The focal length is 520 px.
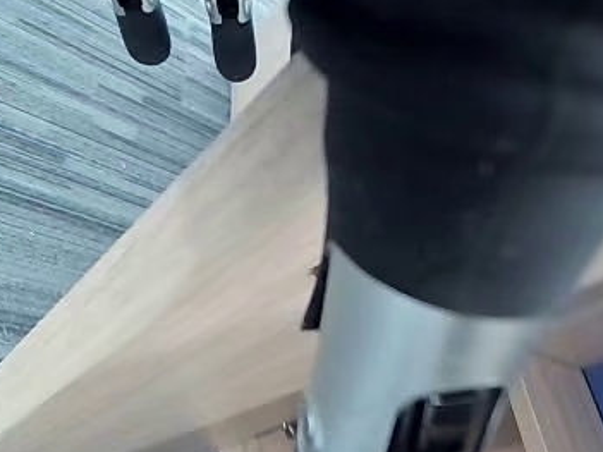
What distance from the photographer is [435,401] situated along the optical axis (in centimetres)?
7.6

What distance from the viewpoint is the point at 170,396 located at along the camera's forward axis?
0.200 m

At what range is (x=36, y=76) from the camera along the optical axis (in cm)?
83.2

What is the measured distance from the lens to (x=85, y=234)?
765 millimetres

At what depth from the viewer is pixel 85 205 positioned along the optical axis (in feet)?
2.579

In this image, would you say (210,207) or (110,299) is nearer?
(210,207)

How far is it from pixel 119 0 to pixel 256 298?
0.107 metres

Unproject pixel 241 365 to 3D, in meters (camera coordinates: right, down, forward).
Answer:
(-0.018, 0.042, 0.163)

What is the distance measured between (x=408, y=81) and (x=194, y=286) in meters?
0.073

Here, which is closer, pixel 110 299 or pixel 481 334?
pixel 481 334

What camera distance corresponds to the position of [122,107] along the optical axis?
922 mm

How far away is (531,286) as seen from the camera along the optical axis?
2.46 inches

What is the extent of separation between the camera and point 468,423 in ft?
0.268

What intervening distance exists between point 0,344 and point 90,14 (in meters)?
0.648

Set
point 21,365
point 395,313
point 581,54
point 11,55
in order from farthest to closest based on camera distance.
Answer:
1. point 11,55
2. point 21,365
3. point 395,313
4. point 581,54

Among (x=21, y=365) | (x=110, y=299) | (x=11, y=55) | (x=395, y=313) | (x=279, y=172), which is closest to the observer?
(x=395, y=313)

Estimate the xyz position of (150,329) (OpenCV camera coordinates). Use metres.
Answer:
(-0.037, 0.025, 0.129)

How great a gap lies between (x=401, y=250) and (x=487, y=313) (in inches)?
0.54

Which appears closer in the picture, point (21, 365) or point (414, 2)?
point (414, 2)

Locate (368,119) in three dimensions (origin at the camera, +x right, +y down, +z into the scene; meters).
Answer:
(0.007, -0.012, 0.057)

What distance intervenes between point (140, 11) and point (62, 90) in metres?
0.787

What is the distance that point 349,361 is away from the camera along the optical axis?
0.074 metres

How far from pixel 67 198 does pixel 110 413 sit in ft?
2.098
